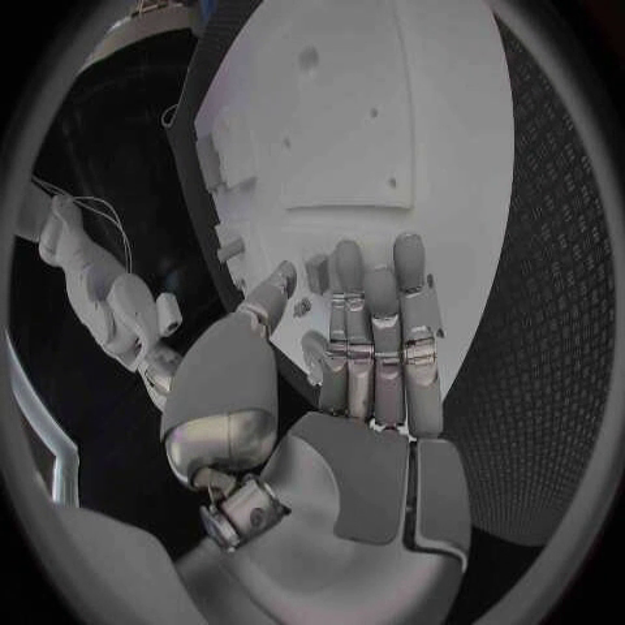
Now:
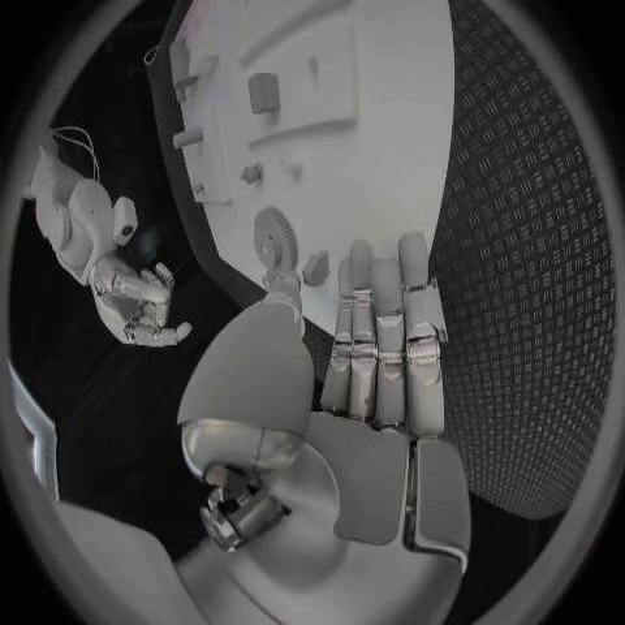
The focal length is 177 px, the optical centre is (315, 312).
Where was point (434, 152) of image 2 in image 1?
[452, 357]
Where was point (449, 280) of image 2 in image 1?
[452, 415]
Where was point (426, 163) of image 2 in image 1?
[445, 361]
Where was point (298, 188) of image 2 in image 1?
hidden
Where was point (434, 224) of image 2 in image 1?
[444, 391]
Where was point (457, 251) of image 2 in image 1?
[458, 404]
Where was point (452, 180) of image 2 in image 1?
[461, 370]
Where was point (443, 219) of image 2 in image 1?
[451, 388]
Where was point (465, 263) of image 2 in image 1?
[463, 410]
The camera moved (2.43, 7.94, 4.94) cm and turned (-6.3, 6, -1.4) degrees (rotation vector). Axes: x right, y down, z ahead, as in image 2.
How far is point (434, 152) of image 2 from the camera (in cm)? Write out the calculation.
Same point in image 1: (452, 357)
Lens distortion: too large to triangulate
Estimated depth ≈ 6.2 cm
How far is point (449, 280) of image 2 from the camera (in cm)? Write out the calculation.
Same point in image 1: (452, 415)
Lens distortion: too large to triangulate
Estimated depth ≈ 9.1 cm
